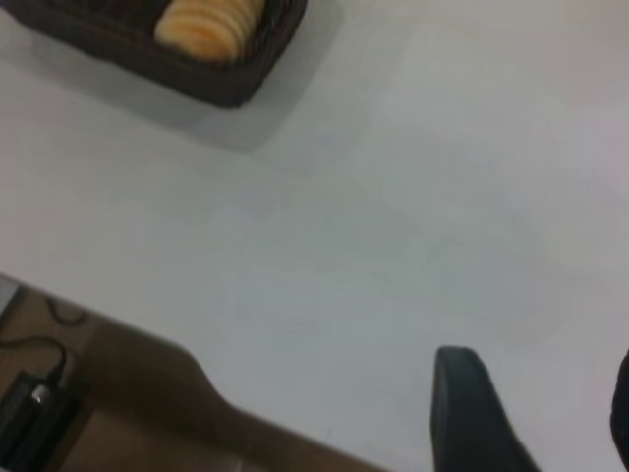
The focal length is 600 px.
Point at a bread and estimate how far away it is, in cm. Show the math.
Location: (208, 26)
Edge pixels: (154, 31), (255, 31)
Size in the image = 255 - 154 = 101 px
True size ≈ 7.3 cm
Distance = focal length * true size / size in the image = 600 * 7.3 / 101 = 43.4 cm
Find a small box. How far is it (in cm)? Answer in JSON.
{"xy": [28, 401], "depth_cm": 117.8}
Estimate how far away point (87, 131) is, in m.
0.504
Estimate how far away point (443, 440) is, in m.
0.093
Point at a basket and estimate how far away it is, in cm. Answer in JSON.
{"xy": [211, 85], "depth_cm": 43.3}
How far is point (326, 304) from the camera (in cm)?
43.9
